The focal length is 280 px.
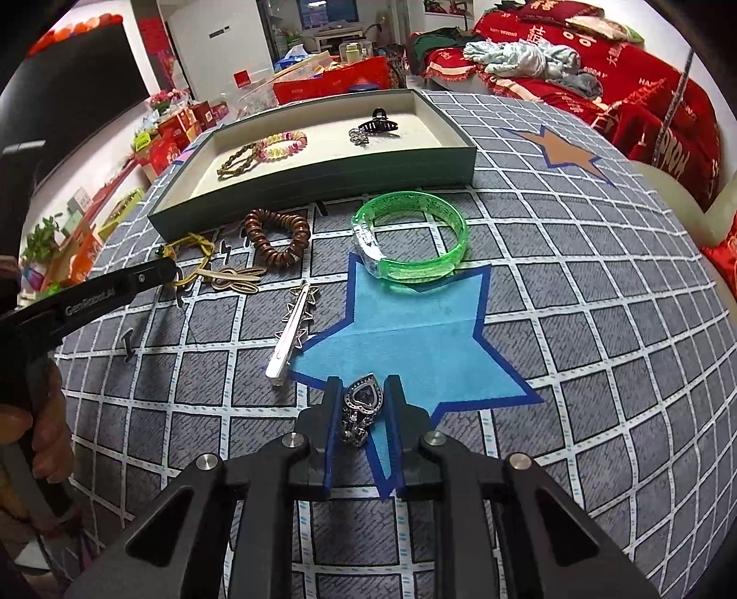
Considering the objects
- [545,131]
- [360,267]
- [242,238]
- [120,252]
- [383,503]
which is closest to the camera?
[383,503]

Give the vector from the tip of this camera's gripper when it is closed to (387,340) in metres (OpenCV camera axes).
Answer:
(0.012, -0.023, 0.015)

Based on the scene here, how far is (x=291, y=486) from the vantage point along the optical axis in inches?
2.54

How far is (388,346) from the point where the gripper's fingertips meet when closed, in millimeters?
27

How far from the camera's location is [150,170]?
147.5 centimetres

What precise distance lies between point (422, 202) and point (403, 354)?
0.114 meters

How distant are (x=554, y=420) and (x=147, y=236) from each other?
1.254ft

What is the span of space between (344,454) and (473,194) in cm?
20.4

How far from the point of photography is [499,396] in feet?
0.395

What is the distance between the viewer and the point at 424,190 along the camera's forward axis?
206 millimetres

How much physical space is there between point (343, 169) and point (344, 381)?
0.150m

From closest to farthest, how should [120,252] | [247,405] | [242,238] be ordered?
1. [247,405]
2. [242,238]
3. [120,252]

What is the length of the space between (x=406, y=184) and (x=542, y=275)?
0.123 metres

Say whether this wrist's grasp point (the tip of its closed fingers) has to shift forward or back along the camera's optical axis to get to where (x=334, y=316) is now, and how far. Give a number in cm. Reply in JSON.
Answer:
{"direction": "forward", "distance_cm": 2.6}

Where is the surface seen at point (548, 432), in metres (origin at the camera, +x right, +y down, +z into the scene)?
(0.090, 0.057, 0.106)

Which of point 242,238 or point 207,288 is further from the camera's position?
point 242,238

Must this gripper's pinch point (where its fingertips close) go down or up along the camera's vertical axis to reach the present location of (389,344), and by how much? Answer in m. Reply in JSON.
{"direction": "up", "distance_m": 0.022}

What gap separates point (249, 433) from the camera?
12.5 centimetres

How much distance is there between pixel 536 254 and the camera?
0.532 feet

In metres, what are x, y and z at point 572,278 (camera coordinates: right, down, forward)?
(0.140, -0.024, 0.149)

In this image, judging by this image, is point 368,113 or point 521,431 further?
point 368,113

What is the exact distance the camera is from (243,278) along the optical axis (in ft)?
0.584

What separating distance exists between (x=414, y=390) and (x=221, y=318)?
0.123 m

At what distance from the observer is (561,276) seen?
0.494 feet

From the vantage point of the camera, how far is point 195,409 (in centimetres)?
13.4

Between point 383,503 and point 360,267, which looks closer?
point 383,503

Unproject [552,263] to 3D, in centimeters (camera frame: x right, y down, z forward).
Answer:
(12.8, -3.5, 15.7)
